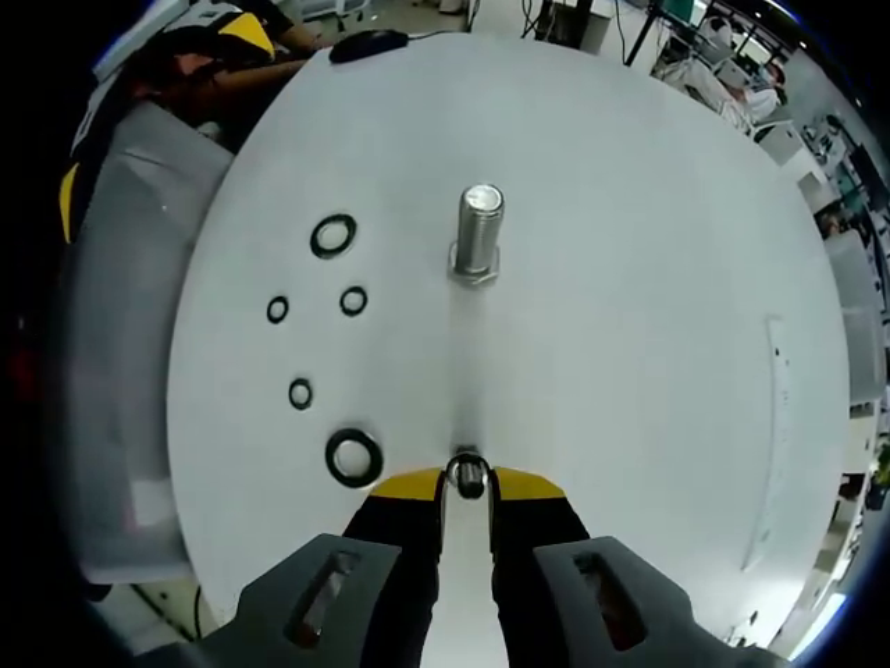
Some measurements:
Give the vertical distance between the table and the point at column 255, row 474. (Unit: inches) 0.0 in
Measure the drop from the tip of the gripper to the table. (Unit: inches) 1.1 in
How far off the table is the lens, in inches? 6.4 in
